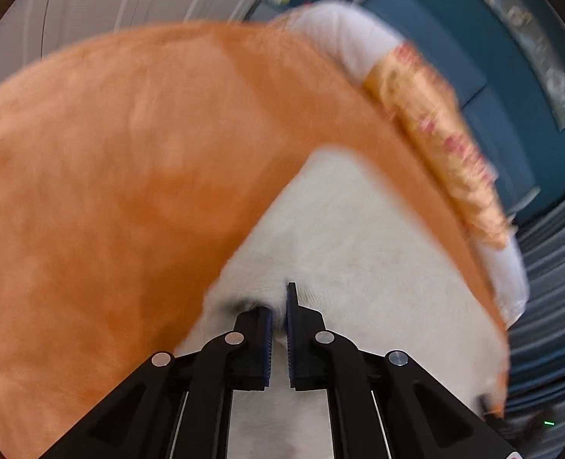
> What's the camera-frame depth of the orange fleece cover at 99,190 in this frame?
12 centimetres
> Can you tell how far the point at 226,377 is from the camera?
6 centimetres
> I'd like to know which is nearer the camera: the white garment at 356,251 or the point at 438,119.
the white garment at 356,251
